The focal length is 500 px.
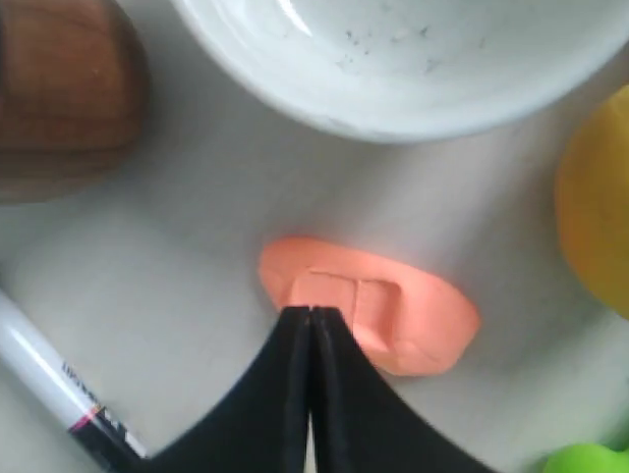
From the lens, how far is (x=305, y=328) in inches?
4.07

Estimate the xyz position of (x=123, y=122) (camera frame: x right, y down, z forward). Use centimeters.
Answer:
(-5.3, -3.2, 13.9)

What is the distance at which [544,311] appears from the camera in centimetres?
17.9

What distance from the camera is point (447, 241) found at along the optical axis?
0.177 m

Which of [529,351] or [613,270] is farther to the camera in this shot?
[529,351]

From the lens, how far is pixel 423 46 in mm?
157

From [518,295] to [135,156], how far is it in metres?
0.144

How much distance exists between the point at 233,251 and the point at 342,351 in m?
0.096

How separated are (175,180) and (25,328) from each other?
7.7 cm

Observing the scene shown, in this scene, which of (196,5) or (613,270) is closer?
(196,5)

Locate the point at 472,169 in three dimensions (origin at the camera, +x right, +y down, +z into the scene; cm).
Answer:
(5.4, -2.3, 17.2)

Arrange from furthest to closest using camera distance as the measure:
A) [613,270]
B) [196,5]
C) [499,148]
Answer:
[499,148], [613,270], [196,5]

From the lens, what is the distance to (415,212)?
0.176m

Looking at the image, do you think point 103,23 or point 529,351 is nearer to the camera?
point 103,23

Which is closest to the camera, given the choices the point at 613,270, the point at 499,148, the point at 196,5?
the point at 196,5

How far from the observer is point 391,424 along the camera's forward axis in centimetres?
7.2

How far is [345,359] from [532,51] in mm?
94

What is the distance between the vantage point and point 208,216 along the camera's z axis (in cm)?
18.1

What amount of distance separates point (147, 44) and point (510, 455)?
0.196 metres

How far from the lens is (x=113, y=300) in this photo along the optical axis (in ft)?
0.621

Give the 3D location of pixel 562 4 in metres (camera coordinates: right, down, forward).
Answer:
(0.065, -0.061, 0.130)

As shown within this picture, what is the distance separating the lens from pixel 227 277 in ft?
0.606
